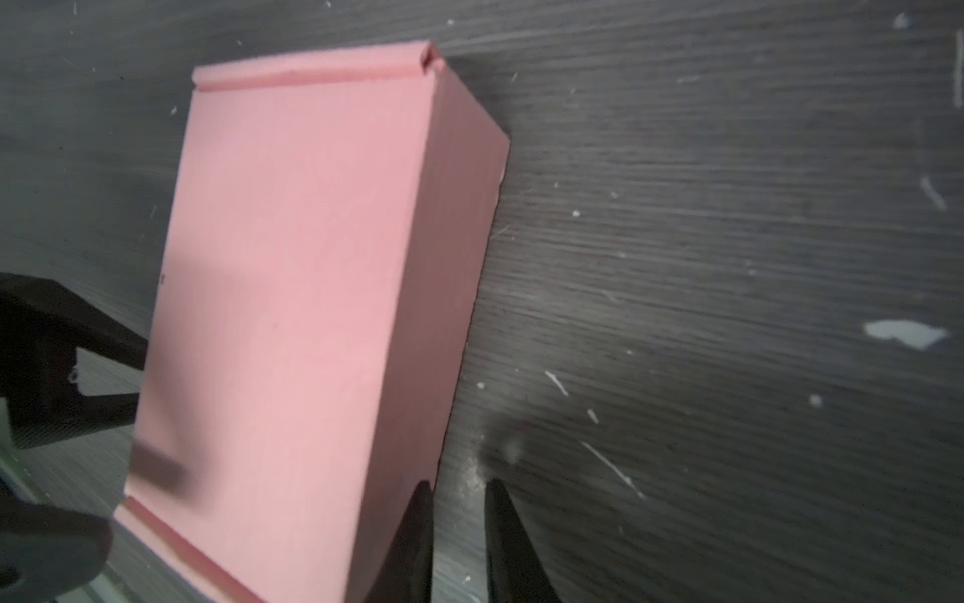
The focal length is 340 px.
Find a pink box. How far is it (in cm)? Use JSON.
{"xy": [339, 177], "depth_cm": 9.5}
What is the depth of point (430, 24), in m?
0.132
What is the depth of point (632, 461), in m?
0.097
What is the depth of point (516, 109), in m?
0.116
